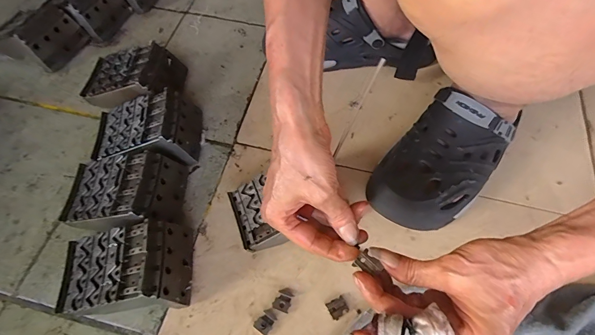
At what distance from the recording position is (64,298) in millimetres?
370

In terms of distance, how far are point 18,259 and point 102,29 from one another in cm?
38.3

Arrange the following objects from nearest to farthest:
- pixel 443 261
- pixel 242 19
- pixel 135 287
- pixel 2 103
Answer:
pixel 443 261, pixel 135 287, pixel 2 103, pixel 242 19

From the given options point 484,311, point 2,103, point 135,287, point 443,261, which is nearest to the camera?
point 484,311

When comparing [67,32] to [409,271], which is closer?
[409,271]

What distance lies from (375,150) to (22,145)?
0.505 meters

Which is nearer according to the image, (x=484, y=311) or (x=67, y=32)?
(x=484, y=311)

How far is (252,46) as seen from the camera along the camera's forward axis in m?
0.584

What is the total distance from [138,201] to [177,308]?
0.128m

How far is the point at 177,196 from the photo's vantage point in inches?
17.08

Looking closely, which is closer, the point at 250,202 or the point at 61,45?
the point at 250,202

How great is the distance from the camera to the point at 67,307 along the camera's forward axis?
361 millimetres

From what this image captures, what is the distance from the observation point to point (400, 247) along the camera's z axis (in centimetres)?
42.8

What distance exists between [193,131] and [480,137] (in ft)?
1.207

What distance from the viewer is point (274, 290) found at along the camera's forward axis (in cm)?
39.7

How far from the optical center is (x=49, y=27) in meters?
0.536

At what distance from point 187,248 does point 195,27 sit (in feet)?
1.323

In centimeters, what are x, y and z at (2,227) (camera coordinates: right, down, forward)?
(-37.0, 7.5, 42.9)

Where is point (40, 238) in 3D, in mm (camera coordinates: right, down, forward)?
(-316, 88, 421)

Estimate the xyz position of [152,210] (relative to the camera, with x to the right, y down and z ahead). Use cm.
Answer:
(-16.7, 4.9, 39.6)

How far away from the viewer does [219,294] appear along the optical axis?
1.301 ft

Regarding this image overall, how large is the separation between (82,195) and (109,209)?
6.6cm

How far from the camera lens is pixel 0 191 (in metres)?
0.452
